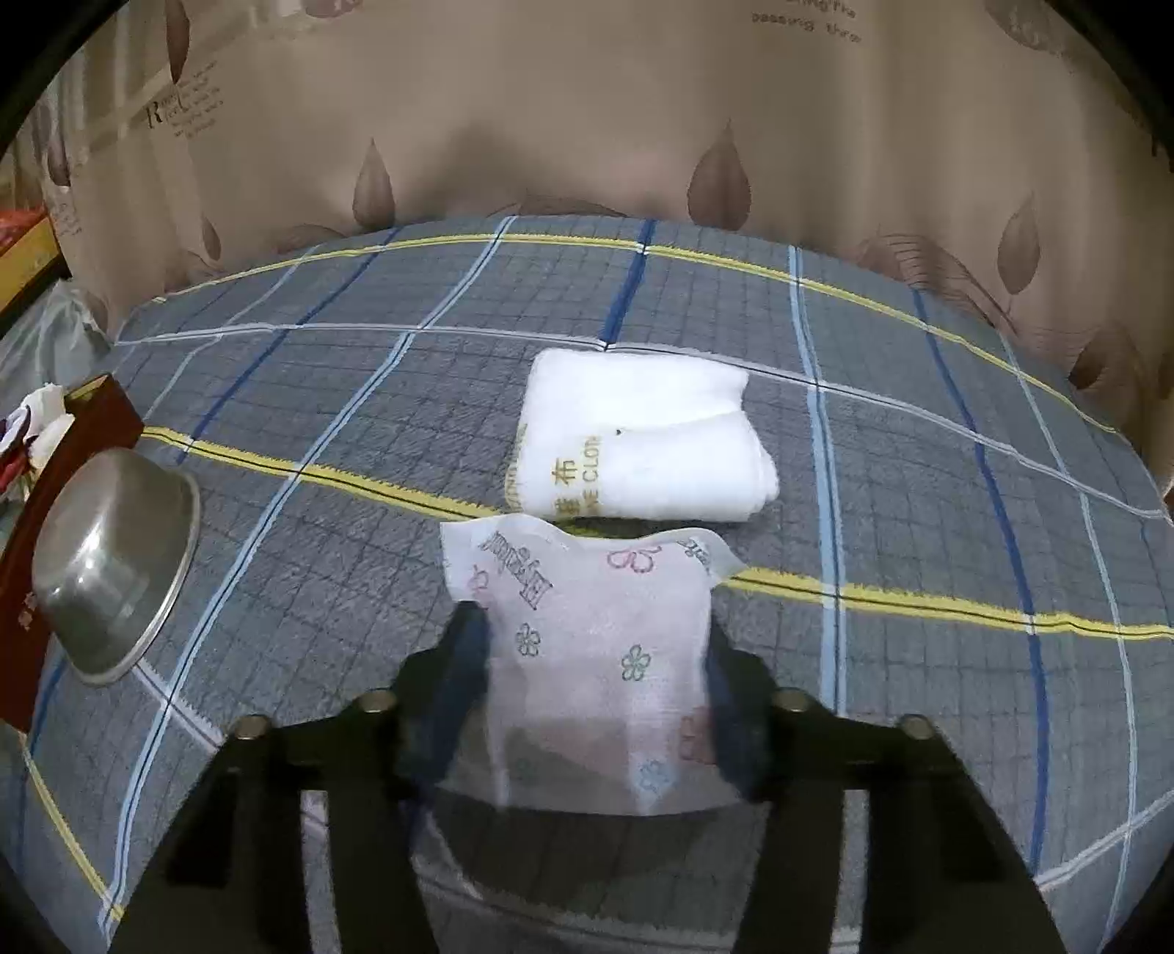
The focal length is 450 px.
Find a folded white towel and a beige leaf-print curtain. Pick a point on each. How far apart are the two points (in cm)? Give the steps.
Folded white towel: pixel (646, 441), depth ≈ 13.4 cm
Beige leaf-print curtain: pixel (588, 133), depth ≈ 24.5 cm
Difference in the image plane ≈ 24.3 cm
Depth difference = 24.5 - 13.4 = 11.1 cm
Distance = √(difference in the image plane² + depth difference²) = √(24.3² + 11.1²) = 26.7 cm
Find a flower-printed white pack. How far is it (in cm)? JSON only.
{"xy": [595, 661], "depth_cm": 10.5}
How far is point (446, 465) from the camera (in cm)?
16.5
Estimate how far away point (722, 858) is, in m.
0.084
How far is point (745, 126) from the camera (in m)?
0.213
